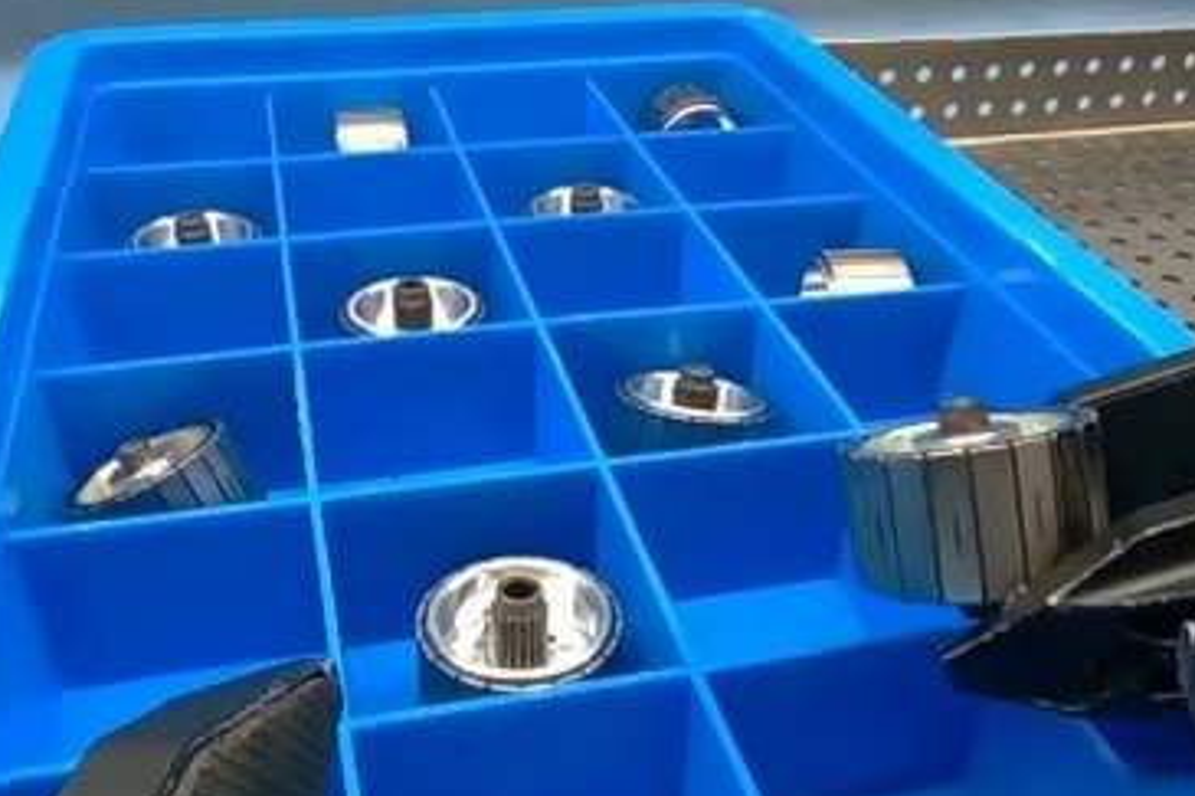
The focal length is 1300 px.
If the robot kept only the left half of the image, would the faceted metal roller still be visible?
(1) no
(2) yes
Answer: 1
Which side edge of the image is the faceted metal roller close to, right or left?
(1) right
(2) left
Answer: 1
